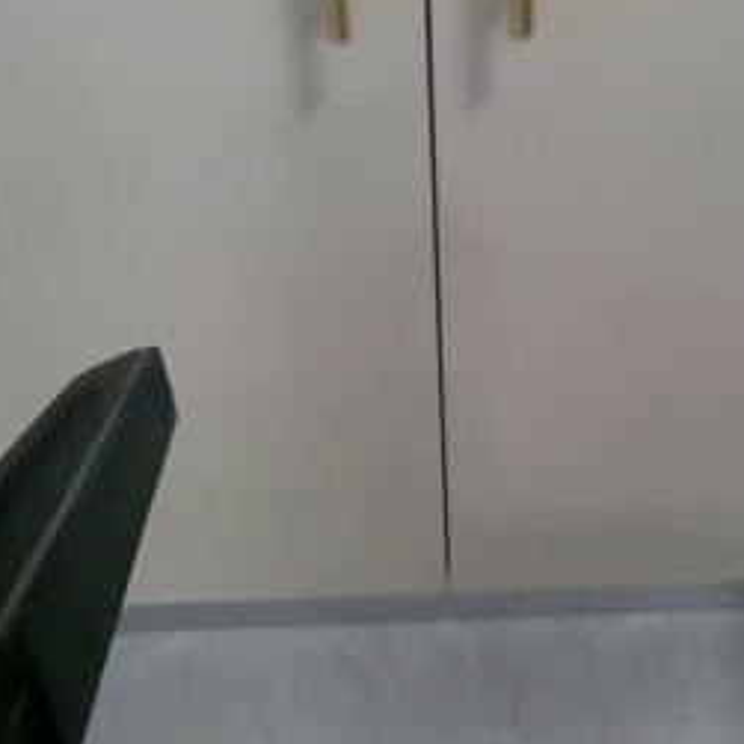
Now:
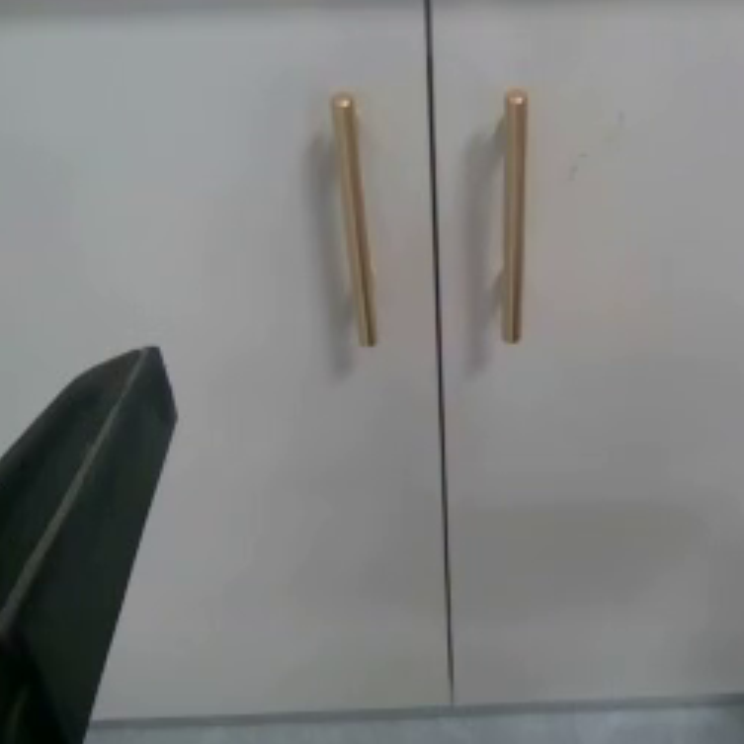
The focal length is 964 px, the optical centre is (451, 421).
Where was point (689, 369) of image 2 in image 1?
[736, 111]
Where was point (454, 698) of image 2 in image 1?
[452, 583]
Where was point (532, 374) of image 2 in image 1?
[545, 103]
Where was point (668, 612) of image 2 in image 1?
[701, 468]
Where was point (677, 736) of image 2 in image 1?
[706, 640]
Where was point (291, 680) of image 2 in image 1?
[262, 556]
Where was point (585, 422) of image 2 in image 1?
[608, 190]
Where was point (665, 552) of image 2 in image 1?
[700, 384]
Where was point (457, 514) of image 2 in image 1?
[454, 323]
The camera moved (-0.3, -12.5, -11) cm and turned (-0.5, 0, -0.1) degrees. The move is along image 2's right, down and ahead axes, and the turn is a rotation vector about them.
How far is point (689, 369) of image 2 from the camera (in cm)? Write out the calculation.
Match in image 1: (736, 111)
Lens distortion: small
Without the rotation = (736, 111) rotated by (0.5, 0, 0.1) degrees = (737, 102)
Disparity in y = 102 - 369 = -267 px
Pixels from centre = 102 - 421 = -319 px
Depth = (focal length × move down - pixels from centre × move ahead) / disparity = (964 × (-12.5) - (-319) × (-11)) / (-267) = (-12050 - 3509) / (-267) = -15559 / (-267) = 58.3 cm
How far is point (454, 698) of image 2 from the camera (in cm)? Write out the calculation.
Match in image 1: (452, 583)
Lens distortion: small
Without the rotation = (452, 583) rotated by (0.5, 0, 0.1) degrees = (452, 574)
Disparity in y = 574 - 698 = -124 px
Pixels from centre = 574 - 421 = 153 px
Depth = (focal length × move down - pixels from centre × move ahead) / disparity = (964 × (-12.5) - 153 × (-11)) / (-124) = (-12050 - (-1683)) / (-124) = -10367 / (-124) = 83.6 cm
